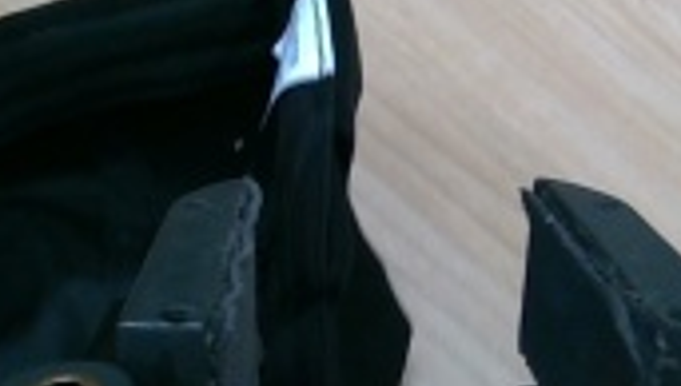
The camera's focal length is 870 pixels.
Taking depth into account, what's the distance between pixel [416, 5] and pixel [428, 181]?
0.076 metres
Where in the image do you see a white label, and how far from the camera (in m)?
[300, 49], 0.161 metres
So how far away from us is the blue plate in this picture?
No blue plate in view, so I can't say.
